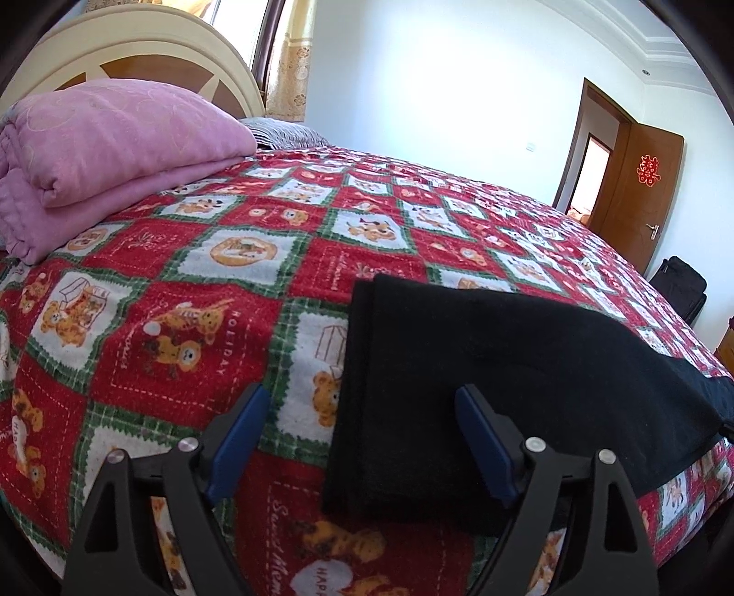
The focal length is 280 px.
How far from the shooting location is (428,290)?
145 mm

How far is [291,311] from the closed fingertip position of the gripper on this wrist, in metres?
0.057

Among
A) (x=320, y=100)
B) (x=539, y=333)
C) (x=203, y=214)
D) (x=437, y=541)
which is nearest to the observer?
(x=437, y=541)

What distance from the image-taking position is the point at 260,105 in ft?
3.804

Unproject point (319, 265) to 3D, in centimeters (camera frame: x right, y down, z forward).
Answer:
(-2.8, -3.4, 19.9)

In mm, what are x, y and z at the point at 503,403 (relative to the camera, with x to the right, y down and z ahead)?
(65, 41, 109)

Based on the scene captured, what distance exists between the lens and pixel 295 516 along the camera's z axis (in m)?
0.083

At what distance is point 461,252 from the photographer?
28.2cm

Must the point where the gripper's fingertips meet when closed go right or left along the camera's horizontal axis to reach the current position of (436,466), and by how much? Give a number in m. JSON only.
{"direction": "right", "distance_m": 0.028}

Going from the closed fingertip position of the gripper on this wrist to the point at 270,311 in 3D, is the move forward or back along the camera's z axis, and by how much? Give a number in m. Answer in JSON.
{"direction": "forward", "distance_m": 0.020}

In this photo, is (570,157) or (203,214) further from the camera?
(570,157)

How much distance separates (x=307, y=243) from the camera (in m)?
0.223

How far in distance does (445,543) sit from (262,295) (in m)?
0.159

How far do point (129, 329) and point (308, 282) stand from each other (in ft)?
0.382

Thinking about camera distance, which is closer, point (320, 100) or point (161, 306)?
point (161, 306)

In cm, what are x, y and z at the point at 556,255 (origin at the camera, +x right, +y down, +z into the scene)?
(39.4, -11.4, 45.0)

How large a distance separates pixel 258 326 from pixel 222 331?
0.73 inches

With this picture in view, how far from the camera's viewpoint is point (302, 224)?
0.255 metres

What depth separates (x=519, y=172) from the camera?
78.03 inches

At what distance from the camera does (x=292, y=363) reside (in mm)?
128

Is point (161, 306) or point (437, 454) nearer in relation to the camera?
point (437, 454)

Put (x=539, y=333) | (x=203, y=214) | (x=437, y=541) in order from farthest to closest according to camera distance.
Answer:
1. (x=203, y=214)
2. (x=539, y=333)
3. (x=437, y=541)

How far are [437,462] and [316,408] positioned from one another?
0.055 meters

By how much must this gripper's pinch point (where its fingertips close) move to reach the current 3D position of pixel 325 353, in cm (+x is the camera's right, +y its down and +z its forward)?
(-1.6, -1.5, 0.6)

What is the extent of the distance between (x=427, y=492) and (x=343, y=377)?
0.207 ft

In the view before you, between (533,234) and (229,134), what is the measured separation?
2.249ft

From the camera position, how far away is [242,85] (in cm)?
90.8
